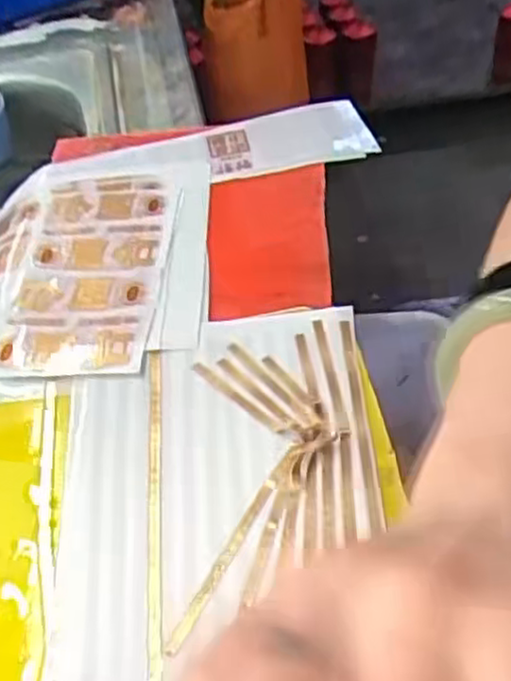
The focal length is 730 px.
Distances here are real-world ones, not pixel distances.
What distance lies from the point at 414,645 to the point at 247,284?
14.38 inches

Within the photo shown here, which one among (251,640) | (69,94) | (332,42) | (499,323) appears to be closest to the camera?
(251,640)

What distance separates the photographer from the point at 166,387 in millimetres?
416

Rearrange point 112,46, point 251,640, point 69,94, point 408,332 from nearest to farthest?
point 251,640
point 69,94
point 112,46
point 408,332

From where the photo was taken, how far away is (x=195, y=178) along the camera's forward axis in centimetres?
56.2

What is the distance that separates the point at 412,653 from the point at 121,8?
880 mm

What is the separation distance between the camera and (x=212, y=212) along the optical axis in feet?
1.774

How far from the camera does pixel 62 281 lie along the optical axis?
0.489 m

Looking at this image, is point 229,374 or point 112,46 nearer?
point 229,374

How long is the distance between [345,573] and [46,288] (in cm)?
37.6

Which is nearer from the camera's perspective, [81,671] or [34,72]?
[81,671]

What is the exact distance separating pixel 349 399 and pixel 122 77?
0.497m

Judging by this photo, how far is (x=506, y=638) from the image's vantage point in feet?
0.423

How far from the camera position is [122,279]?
48.6cm

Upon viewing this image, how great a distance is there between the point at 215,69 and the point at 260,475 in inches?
36.05

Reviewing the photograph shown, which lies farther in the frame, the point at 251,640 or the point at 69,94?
the point at 69,94

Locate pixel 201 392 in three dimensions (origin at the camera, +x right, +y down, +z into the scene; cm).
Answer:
(-3.1, 3.0, 41.1)

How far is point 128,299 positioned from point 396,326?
2.207 ft

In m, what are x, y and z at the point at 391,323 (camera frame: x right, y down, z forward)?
(0.199, -0.024, 1.081)

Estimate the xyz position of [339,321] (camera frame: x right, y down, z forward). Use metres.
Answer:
(0.049, -0.011, 0.434)

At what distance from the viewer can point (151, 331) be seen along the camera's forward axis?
44.4cm

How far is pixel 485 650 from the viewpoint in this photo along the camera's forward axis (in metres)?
0.127

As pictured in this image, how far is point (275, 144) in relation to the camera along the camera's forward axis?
586 millimetres
